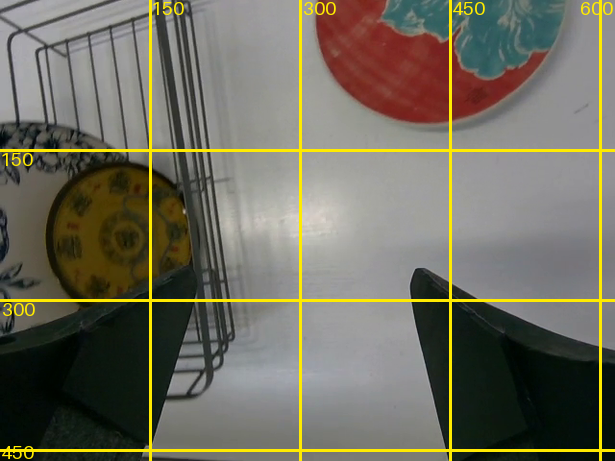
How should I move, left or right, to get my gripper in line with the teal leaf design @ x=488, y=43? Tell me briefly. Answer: Looks like right.
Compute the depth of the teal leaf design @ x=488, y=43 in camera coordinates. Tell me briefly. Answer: Roughly 33.2 centimetres from the viewpoint.
